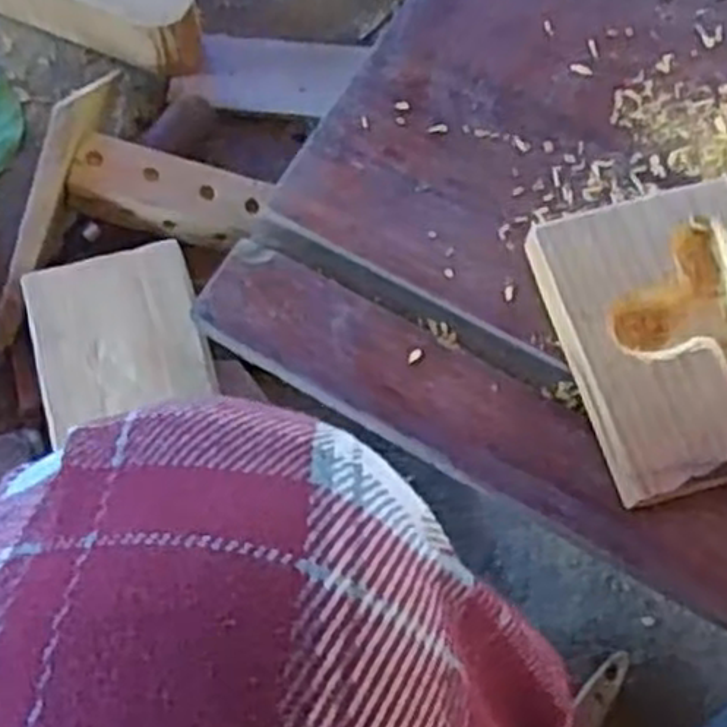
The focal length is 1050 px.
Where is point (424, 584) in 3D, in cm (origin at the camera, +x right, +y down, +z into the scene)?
(1.1, 3.8, 17.9)

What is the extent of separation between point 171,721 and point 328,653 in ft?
0.083

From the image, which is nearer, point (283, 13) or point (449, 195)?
point (449, 195)

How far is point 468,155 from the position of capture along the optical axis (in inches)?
22.39

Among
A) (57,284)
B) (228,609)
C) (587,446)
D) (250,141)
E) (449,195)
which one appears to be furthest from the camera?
(250,141)

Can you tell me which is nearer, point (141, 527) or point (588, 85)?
point (141, 527)

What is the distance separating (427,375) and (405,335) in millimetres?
25

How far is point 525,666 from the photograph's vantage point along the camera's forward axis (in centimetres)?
20.7

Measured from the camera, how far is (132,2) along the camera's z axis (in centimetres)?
75.2

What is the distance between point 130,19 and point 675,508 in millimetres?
513

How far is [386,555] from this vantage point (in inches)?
6.91

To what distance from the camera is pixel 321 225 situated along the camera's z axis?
55.2cm

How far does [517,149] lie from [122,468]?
428 millimetres

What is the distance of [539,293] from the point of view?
534mm

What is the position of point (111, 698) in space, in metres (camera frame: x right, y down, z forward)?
(-0.037, 0.049, 0.150)

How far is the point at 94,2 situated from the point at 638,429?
510 mm

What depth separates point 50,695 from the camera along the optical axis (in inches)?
5.98

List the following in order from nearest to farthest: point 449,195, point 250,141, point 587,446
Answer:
1. point 587,446
2. point 449,195
3. point 250,141

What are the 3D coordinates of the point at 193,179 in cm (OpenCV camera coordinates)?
(-11.2, -12.1, 68.7)

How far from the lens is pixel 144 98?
0.804m

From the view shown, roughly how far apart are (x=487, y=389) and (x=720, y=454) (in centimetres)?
11.1

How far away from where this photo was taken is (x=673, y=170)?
56.7 centimetres
